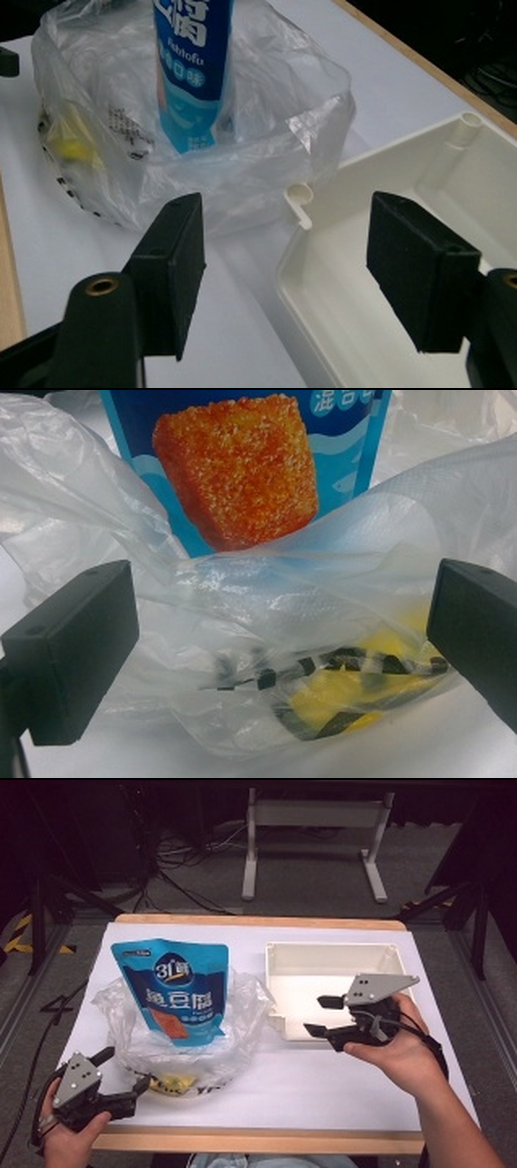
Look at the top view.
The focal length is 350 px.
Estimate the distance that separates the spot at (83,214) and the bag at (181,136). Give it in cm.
Close to 10.8 cm.

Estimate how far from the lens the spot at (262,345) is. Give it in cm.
Its depth is about 24.6 cm.

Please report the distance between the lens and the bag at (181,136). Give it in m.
It's 0.322 m away.

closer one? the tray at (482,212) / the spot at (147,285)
The spot at (147,285) is closer.

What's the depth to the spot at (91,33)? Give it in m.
Estimated at 0.345 m.

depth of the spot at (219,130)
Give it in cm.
30.6 cm from the camera.

